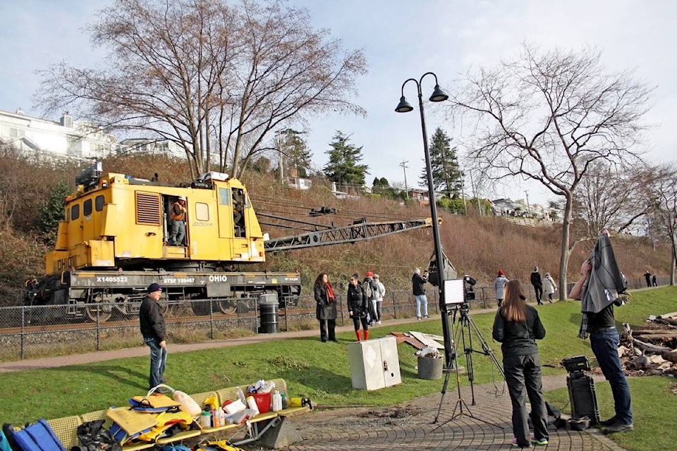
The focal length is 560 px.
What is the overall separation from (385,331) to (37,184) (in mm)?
19707

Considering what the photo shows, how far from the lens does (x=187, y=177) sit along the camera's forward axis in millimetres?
34125

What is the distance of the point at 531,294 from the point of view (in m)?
35.0

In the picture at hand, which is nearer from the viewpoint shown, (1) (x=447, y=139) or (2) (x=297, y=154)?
(2) (x=297, y=154)

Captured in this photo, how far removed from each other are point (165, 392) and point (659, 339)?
19.1m

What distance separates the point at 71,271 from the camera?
1440 centimetres

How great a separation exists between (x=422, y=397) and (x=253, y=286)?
30.3 ft

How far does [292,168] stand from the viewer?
41.5 meters

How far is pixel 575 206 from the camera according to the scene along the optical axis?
42875mm

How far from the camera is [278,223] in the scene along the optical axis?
34.7 m

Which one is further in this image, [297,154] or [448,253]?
[448,253]

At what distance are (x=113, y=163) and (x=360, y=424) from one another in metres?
27.5

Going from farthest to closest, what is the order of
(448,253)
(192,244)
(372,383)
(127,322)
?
(448,253) → (192,244) → (127,322) → (372,383)

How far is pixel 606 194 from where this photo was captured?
134 feet

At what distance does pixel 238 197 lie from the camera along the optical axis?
61.4ft

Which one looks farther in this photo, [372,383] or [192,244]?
[192,244]

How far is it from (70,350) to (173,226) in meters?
5.35

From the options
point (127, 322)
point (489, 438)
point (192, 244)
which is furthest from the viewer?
point (192, 244)

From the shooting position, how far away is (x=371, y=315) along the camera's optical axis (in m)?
19.0

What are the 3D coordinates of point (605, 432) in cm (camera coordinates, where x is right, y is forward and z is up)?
(314, 657, -243)

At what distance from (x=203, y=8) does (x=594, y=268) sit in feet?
65.9

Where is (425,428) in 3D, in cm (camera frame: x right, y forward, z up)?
(122, 781, -284)

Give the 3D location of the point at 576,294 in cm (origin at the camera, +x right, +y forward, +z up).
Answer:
(309, 727, -90)
